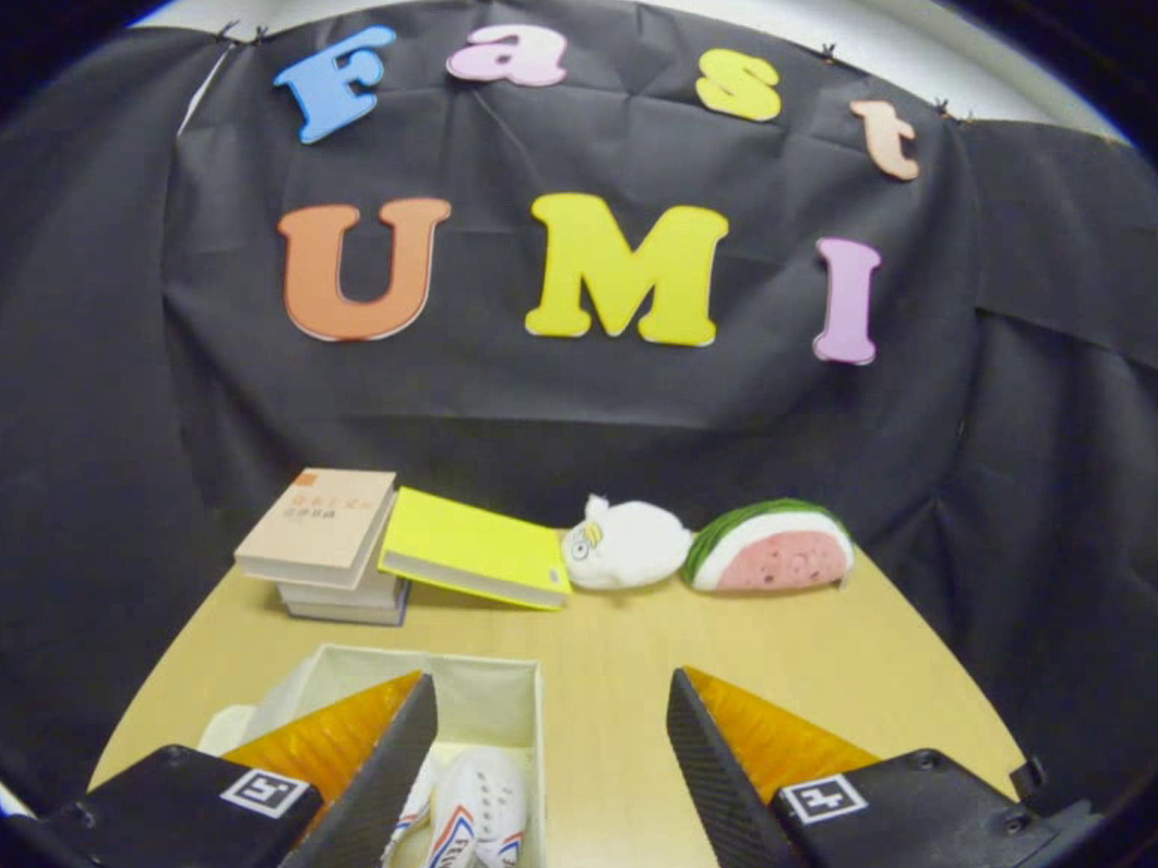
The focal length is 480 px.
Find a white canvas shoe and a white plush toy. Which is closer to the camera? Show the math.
White canvas shoe: pixel (480, 803), depth ~ 24.1 cm
White plush toy: pixel (625, 550), depth ~ 52.2 cm
Compare the depths: 24.1 < 52.2
Answer: white canvas shoe
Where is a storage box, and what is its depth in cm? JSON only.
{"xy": [472, 721], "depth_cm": 31.7}
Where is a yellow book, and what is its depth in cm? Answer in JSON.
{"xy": [506, 565], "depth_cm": 52.8}
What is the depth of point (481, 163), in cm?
61.3
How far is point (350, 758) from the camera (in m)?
0.09
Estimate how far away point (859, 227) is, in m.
0.64
